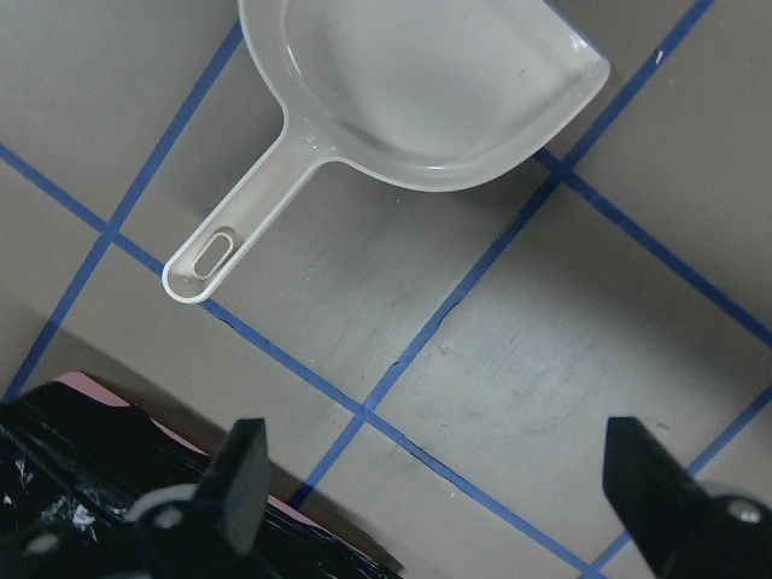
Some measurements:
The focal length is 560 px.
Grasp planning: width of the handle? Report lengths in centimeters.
2.8 cm
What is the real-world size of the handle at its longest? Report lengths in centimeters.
12.6 cm
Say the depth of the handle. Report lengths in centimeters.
32.9 cm
